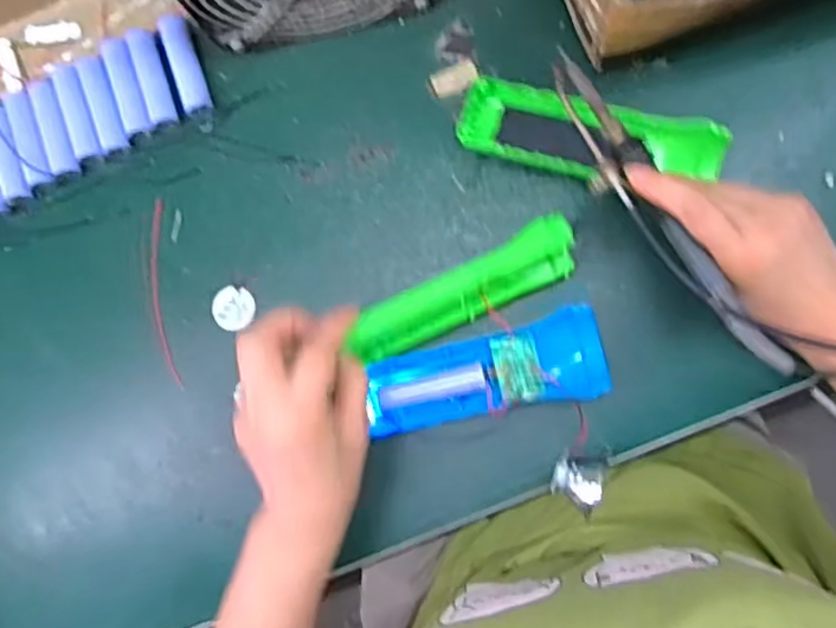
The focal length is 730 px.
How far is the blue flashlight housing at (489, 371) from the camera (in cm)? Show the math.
Edge pixels: (367, 391), (604, 348)
Physical span ≈ 14.3 cm
Span in pixels = √((604 - 367)² + (391 - 348)²) = 241 px
Distance = focal length · physical span / span in pixels = 730 · 14.3 / 241 = 43.3 cm
